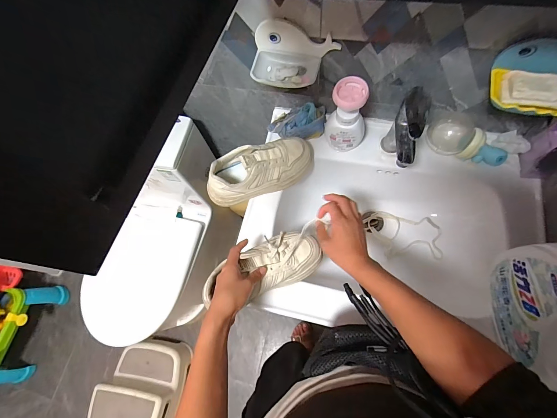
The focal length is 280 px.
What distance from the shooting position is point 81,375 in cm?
118.6

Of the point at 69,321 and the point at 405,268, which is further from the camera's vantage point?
the point at 69,321

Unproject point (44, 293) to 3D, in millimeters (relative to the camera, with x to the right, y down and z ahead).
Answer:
(-1028, 372, 1217)

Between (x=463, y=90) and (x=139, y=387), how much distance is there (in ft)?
4.438

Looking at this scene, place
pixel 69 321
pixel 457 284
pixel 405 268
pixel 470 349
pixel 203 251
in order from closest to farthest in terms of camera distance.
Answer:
pixel 470 349 → pixel 457 284 → pixel 405 268 → pixel 203 251 → pixel 69 321

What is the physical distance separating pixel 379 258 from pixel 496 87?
400 millimetres

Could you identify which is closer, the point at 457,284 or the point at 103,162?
the point at 103,162

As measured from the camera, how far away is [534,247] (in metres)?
0.416

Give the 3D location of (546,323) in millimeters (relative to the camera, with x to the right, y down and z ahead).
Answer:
(364, 155, 375)

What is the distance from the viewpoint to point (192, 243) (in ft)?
2.952

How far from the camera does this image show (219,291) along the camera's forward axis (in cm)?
42.0

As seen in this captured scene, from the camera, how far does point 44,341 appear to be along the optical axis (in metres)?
1.238

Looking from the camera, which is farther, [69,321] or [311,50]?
[69,321]

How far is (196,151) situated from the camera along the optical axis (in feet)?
2.595

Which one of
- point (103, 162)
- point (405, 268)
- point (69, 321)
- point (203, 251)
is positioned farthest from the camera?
point (69, 321)

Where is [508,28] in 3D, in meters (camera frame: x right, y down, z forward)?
(0.345, -0.271, 0.415)

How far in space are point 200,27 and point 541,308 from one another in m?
0.550

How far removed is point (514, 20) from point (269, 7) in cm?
37.2

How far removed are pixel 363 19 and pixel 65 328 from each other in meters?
1.612

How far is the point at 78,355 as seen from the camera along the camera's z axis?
4.022 feet

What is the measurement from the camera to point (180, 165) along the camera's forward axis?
2.400 ft

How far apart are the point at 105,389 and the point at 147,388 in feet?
0.460

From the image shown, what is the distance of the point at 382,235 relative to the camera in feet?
2.277
